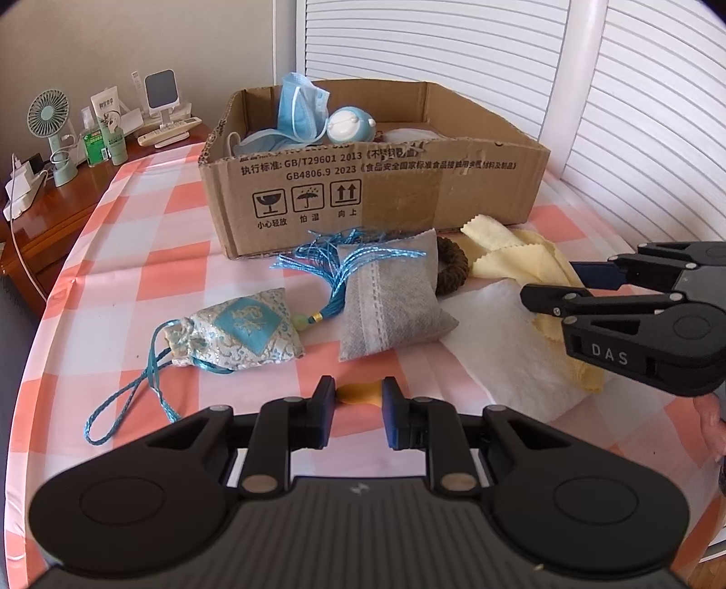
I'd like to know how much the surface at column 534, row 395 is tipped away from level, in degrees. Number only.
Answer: 6
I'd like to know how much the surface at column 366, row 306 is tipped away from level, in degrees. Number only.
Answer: 26
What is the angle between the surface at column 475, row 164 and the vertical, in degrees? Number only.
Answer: 3
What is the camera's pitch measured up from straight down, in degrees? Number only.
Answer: 42
